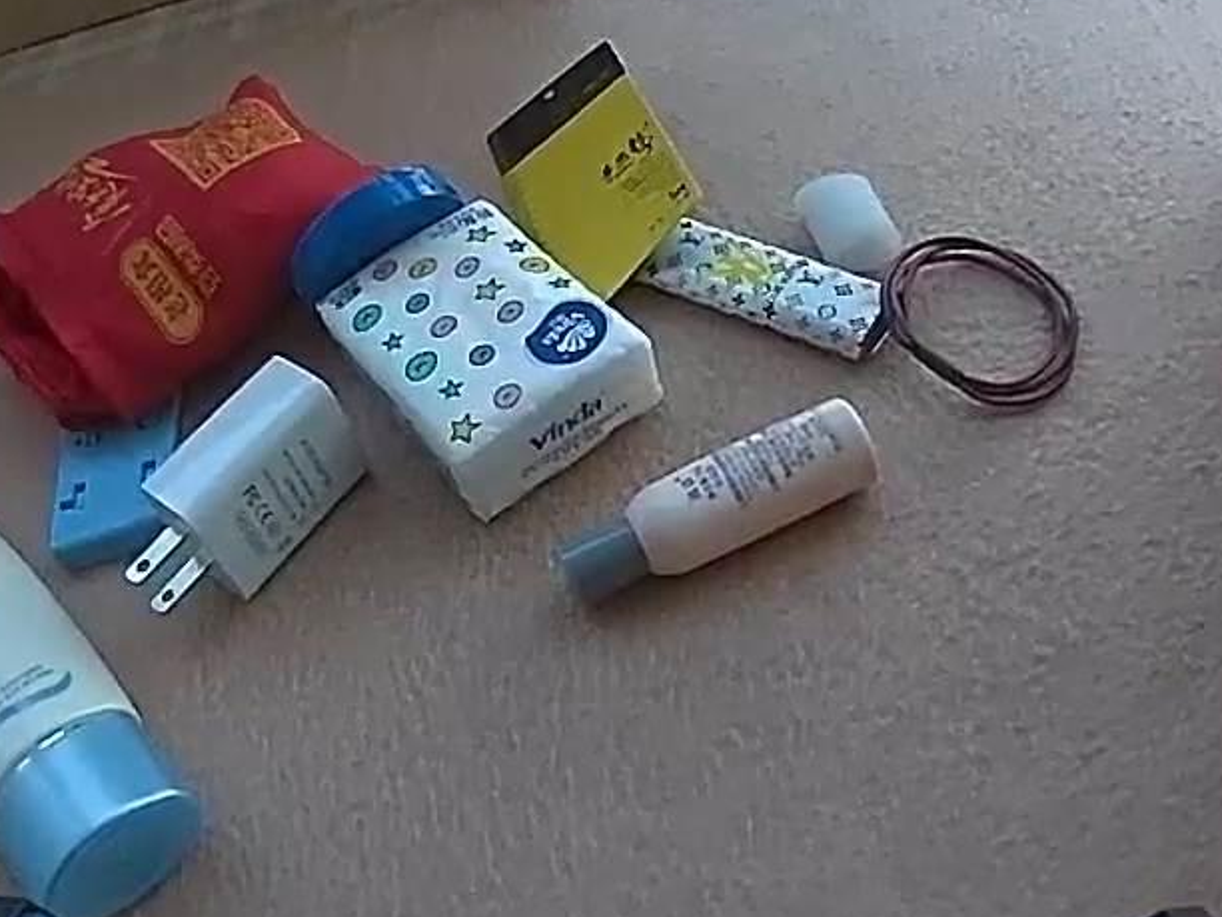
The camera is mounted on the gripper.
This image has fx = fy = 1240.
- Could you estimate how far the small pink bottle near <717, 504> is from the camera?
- 25.9 cm
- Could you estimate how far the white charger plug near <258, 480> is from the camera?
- 27.5 cm
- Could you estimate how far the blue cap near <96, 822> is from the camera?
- 23.3 cm
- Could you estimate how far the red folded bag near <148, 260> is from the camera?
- 31.4 cm
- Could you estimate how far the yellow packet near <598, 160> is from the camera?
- 33.4 cm
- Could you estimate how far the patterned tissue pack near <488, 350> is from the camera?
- 28.1 cm
